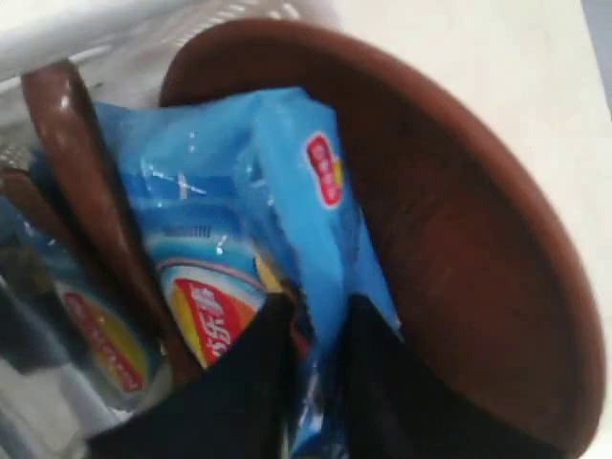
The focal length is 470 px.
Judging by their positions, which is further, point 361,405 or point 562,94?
point 562,94

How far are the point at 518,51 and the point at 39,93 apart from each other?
258mm

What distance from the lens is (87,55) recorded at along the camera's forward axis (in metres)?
0.167

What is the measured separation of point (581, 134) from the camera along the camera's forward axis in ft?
1.060

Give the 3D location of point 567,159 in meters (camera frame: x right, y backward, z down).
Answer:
(0.177, -0.321, -0.036)

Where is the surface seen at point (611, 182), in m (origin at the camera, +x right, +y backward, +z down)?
(0.228, -0.354, -0.022)

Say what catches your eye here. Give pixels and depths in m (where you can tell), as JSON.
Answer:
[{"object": "wooden spoon", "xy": [81, 181], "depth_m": 0.117}, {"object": "blue chips bag", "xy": [277, 163]}, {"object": "brown plate", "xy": [478, 250]}]

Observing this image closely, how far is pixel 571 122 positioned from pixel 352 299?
0.895 ft

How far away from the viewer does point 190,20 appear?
0.593ft

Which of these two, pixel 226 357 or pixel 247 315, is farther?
pixel 247 315

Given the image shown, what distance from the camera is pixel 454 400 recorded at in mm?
73

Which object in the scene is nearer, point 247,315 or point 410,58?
point 247,315

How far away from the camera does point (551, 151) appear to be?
1.018 ft

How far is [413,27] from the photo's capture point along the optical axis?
0.236 meters

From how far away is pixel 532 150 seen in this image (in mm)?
300

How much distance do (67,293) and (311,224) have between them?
0.079 meters

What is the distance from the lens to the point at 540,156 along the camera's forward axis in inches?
12.05

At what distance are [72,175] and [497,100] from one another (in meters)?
0.239
